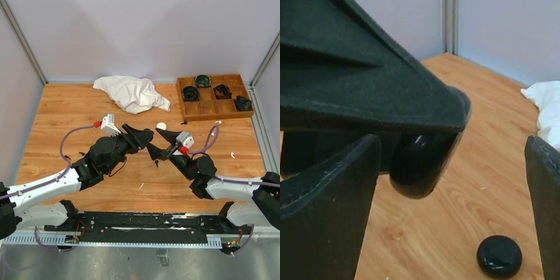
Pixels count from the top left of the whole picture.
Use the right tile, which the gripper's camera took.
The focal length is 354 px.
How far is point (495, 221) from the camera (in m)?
0.439
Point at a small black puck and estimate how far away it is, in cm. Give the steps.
Position in the image: (499, 256)
Opposite edges: (477, 257), (522, 257)
Size in the image = 522 - 477 = 45 px
Real size: about 4.8 cm
Distance = focal length * real size / size in the image = 354 * 4.8 / 45 = 37.8 cm
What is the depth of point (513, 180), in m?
0.506
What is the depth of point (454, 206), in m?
0.459
